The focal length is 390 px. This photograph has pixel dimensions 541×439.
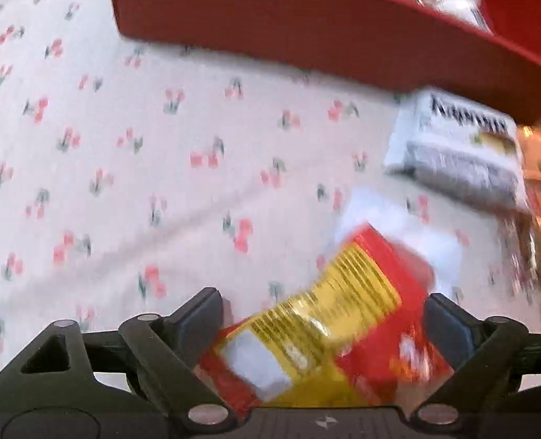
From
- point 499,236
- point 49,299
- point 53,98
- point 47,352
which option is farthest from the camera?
point 499,236

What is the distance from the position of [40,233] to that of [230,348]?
10.2 centimetres

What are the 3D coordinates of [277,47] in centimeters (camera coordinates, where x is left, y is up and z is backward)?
(-0.2, 9.4, -20.0)

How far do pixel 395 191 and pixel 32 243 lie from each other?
0.185m

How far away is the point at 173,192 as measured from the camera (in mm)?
178

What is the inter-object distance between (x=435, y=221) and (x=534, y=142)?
10.6 cm

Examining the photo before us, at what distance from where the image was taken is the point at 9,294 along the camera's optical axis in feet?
0.481

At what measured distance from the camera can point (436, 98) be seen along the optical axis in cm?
20.5

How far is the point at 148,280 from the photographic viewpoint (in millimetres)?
163

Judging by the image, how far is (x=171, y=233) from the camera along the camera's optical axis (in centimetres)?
17.1

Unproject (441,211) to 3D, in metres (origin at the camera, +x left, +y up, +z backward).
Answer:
(-0.095, 0.004, -0.203)

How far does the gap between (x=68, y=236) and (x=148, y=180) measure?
46 mm

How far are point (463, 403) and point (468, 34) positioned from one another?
0.597ft

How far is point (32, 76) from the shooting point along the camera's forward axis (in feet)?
0.595

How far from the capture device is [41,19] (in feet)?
0.634

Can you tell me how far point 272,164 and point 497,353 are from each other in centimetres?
14.0

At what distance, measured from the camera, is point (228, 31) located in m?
0.191

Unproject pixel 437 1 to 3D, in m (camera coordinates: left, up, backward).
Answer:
(-0.104, 0.143, -0.208)

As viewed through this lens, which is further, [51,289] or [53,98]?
[53,98]

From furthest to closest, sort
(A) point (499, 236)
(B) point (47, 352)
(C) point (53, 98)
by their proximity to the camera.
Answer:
(A) point (499, 236) > (C) point (53, 98) > (B) point (47, 352)

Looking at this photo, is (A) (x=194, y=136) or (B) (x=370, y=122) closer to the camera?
(A) (x=194, y=136)

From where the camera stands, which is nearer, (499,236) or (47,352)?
(47,352)

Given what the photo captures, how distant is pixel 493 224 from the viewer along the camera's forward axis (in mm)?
208
